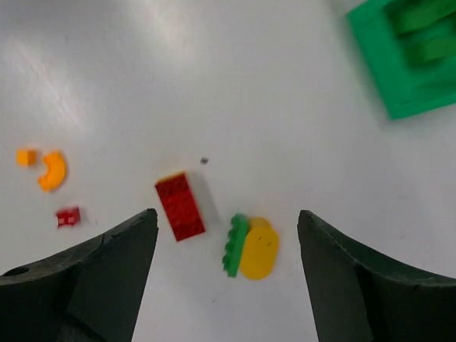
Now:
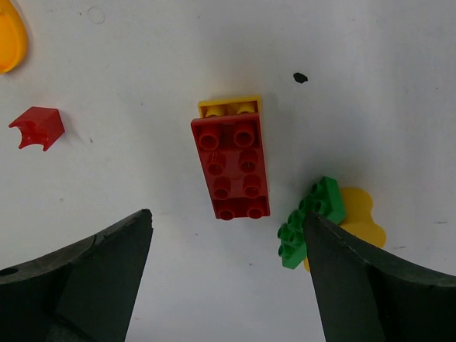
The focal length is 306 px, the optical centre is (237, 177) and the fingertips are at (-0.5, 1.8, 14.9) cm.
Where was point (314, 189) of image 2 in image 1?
[233, 222]
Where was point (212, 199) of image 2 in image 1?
[172, 227]
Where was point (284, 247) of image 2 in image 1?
[225, 257]
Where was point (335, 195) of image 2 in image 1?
[246, 222]
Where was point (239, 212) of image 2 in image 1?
[188, 233]
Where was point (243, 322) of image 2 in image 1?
out of view
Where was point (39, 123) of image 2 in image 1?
[70, 211]
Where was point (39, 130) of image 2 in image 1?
[70, 215]
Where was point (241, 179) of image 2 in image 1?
[185, 211]
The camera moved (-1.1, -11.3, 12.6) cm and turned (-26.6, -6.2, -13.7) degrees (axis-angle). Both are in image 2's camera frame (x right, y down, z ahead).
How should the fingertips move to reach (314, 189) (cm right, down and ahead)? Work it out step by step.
Match in image 1: (233, 222)
Lens distortion: small
Without the rotation = (233, 222) rotated by (26.6, 6.2, 13.7) degrees = (274, 79)
Shift in y = 79 - 189 = -110 px
Pixels from centre = 79 - 177 = -98 px
Depth = (focal length * move down - pixels from centre * move ahead) / shift = (306 * (-11.3) - (-98) * 12.6) / (-110) = (-3457.8 - (-1234.8)) / (-110) = -2223 / (-110) = 20.2 cm
Right of the camera = (x - centre x) * depth / focal length = (314 - 237) * 20.2 / 306 = 5.1 cm
Down from the camera = (y - centre y) * depth / focal length = (189 - 177) * 20.2 / 306 = 0.8 cm
Offset = (right, down, depth) - fingertips = (5.1, 0.8, 20.2) - (-0.5, 1.8, 14.9) = (5.6, -1.0, 5.3) cm
Is that point where the fingertips would close? no
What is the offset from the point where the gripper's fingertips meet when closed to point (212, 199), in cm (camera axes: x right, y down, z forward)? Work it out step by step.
Match in image 1: (172, 227)
Lens distortion: small
Without the rotation = (172, 227) rotated by (26.6, 6.2, 13.7) degrees = (211, 70)
Shift in y = 70 - 199 = -129 px
Pixels from centre = 70 - 177 = -107 px
Depth = (focal length * move down - pixels from centre * move ahead) / shift = (306 * (-11.3) - (-107) * 12.6) / (-129) = (-3457.8 - (-1348.2)) / (-129) = -2109.6 / (-129) = 16.4 cm
Right of the camera = (x - centre x) * depth / focal length = (212 - 237) * 16.4 / 306 = -1.3 cm
Down from the camera = (y - centre y) * depth / focal length = (199 - 177) * 16.4 / 306 = 1.2 cm
Offset = (right, down, depth) - fingertips = (-1.3, 1.2, 16.4) - (-0.5, 1.8, 14.9) = (-0.8, -0.6, 1.5) cm
Is that point where the fingertips would close? maybe
